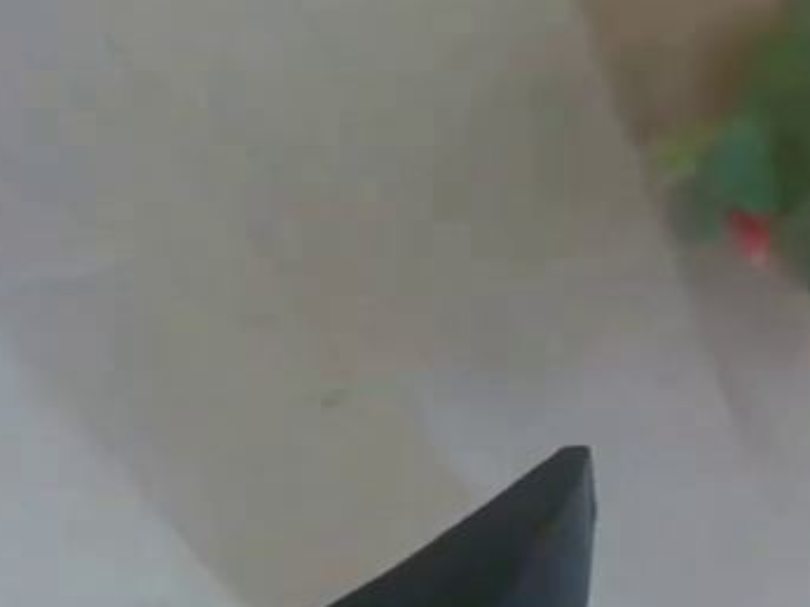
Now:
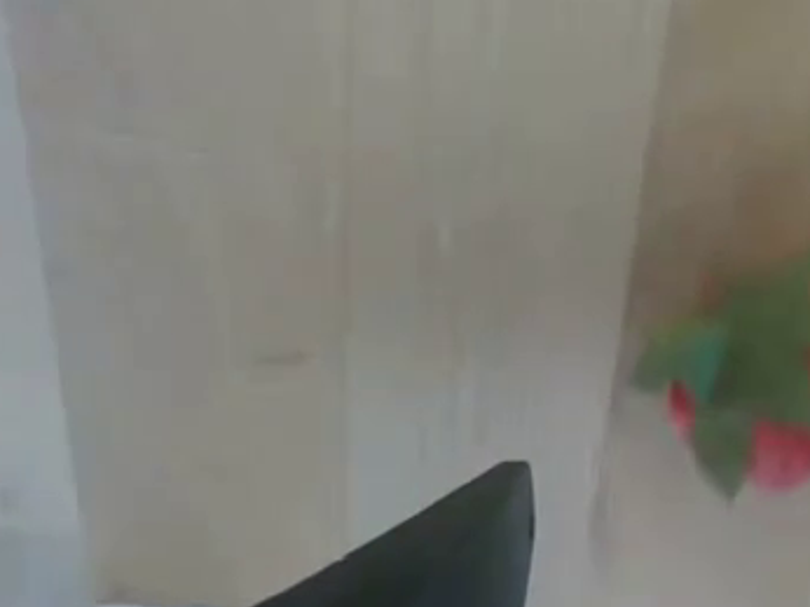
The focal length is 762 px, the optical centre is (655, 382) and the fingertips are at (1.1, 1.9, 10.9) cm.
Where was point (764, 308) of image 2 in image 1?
[790, 66]
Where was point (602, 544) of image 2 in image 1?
[741, 417]
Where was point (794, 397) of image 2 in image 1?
out of view
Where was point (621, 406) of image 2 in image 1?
[686, 264]
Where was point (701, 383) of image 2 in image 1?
[763, 195]
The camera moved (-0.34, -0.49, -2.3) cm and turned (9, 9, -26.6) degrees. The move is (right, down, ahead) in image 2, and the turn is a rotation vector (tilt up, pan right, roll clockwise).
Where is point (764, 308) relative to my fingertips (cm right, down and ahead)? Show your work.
Match in image 1: (790, 66)
Lens distortion: small
Without the rotation = (790, 66) rotated by (-9, -9, 26.6) degrees = (761, 261)
Parallax in y = 261 − 308 = -47 px
Pixels from centre = 261 − 382 = -121 px
Depth = (focal length × move down − pixels from centre × move ahead) / parallax = (762 × (-0.49) − (-121) × (-2.3)) / (-47) = (-373.38 − 278.3) / (-47) = -651.68 / (-47) = 13.9 cm
Right of the camera = (x − centre x) × depth / focal length = (764 − 655) × 13.9 / 762 = 2.0 cm
Down from the camera = (y − centre y) × depth / focal length = (308 − 382) × 13.9 / 762 = -1.3 cm
From the fingertips = (right, down, depth) − fingertips = (2.0, -1.3, 13.9) − (1.1, 1.9, 10.9) = (0.9, -3.2, 3.0) cm
Is that point where the fingertips would close? no
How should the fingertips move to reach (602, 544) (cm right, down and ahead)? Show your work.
Match in image 1: (741, 417)
Lens distortion: small
Without the rotation = (741, 417) rotated by (-9, -9, 26.6) degrees = (572, 543)
Parallax in x = 572 − 602 = -30 px
Pixels from centre = 572 − 655 = -83 px
Depth = (focal length × move right − pixels from centre × move ahead) / parallax = (762 × (-0.34) − (-83) × (-2.3)) / (-30) = (-259.08 − 190.9) / (-30) = -449.98 / (-30) = 15.0 cm
Right of the camera = (x − centre x) × depth / focal length = (602 − 655) × 15.0 / 762 = -1.0 cm
Down from the camera = (y − centre y) × depth / focal length = (544 − 382) × 15.0 / 762 = 3.2 cm
From the fingertips = (right, down, depth) − fingertips = (-1.0, 3.2, 15.0) − (1.1, 1.9, 10.9) = (-2.1, 1.3, 4.1) cm
Is that point where the fingertips would close? no
